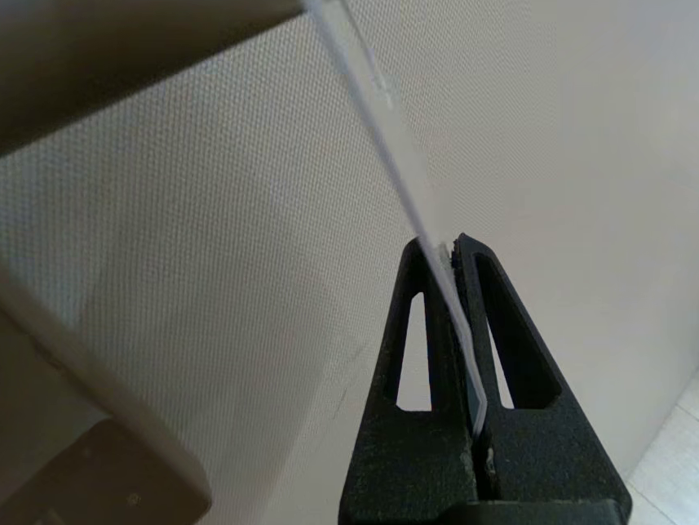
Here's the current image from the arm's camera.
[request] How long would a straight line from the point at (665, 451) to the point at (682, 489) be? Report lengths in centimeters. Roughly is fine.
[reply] 7 cm
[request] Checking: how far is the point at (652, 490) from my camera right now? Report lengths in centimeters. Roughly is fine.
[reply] 89 cm
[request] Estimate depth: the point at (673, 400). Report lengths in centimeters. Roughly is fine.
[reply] 95 cm
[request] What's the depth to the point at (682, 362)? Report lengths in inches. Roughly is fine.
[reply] 34 in
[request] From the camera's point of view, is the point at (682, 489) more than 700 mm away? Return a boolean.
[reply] true
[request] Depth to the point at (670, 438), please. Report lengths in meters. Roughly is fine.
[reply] 0.94 m
